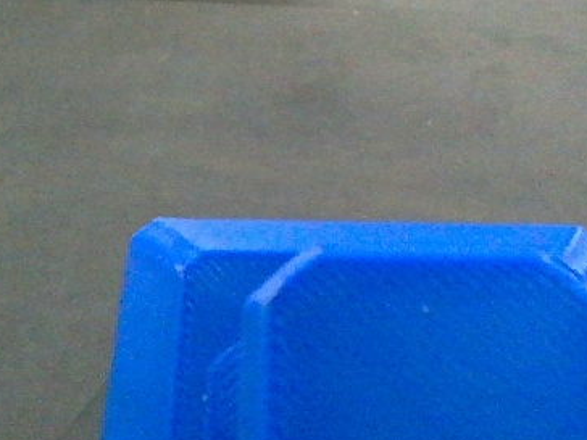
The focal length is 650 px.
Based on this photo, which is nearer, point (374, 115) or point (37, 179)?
point (37, 179)

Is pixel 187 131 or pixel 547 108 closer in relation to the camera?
pixel 187 131

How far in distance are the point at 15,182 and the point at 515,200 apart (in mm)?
422

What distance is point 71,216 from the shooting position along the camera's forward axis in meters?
0.500

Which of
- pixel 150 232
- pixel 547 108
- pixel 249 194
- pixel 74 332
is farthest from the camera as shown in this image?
pixel 547 108

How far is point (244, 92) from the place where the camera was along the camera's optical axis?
28.62 inches

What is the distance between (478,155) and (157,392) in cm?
59.8

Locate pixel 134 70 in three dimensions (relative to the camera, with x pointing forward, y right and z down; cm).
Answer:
(76.6, -19.0, -17.9)

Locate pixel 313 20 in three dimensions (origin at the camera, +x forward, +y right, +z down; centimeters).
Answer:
(98.0, 3.0, -30.4)

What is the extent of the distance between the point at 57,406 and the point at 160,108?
1.280 ft

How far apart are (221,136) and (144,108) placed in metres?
0.101

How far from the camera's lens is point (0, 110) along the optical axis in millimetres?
654

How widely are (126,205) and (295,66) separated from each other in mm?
365

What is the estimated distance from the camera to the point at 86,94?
0.697m

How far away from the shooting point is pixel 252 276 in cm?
7.7

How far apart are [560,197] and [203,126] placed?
33.8 centimetres

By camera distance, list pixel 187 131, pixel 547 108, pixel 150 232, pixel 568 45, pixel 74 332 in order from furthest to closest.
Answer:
pixel 568 45
pixel 547 108
pixel 187 131
pixel 74 332
pixel 150 232

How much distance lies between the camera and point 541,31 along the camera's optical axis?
1.017 m

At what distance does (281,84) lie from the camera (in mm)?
753

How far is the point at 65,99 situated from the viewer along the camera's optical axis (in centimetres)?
68.6

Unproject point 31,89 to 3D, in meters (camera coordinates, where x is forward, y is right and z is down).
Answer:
(0.702, -0.288, -0.144)

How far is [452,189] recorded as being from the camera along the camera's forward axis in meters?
0.573

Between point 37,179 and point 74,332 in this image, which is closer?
point 74,332
